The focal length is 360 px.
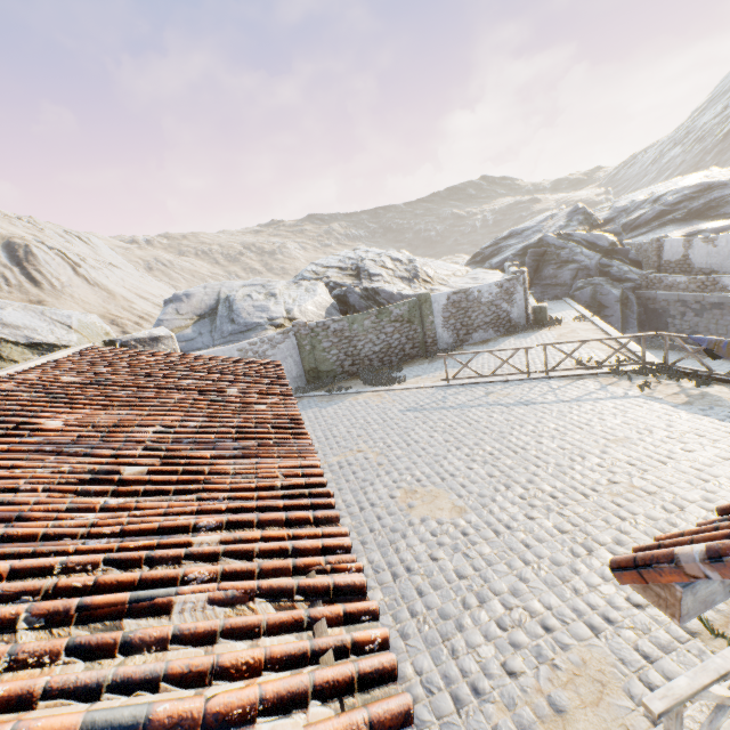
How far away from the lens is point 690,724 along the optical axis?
3637 millimetres

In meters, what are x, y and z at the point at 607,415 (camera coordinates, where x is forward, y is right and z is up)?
(9.73, 6.46, -1.35)

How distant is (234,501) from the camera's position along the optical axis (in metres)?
3.00

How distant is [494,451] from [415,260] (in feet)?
70.6

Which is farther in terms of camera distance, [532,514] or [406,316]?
[406,316]

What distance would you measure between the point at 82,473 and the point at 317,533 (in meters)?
2.14

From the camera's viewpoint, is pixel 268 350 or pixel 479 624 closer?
pixel 479 624

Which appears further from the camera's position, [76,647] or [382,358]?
[382,358]

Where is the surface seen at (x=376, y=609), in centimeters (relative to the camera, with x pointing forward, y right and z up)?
(218, 7, -146)

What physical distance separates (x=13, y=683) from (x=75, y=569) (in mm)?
670

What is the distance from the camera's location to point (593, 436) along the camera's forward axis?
8938 mm

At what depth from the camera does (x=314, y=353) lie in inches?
679

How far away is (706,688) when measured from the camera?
9.96ft

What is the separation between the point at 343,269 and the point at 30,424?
24.5m

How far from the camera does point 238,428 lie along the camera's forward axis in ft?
15.3

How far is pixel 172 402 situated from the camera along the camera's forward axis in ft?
17.2

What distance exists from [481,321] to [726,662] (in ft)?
57.1

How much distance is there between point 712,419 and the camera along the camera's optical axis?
8.65 meters

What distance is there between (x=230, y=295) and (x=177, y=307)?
2970 millimetres

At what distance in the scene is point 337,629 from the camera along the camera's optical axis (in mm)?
2062

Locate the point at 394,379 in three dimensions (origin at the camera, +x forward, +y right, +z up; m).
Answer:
(15.67, 1.25, -0.61)

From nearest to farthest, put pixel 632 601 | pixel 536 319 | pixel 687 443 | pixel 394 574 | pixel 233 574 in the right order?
1. pixel 233 574
2. pixel 632 601
3. pixel 394 574
4. pixel 687 443
5. pixel 536 319

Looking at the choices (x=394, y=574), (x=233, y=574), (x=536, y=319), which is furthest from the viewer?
(x=536, y=319)
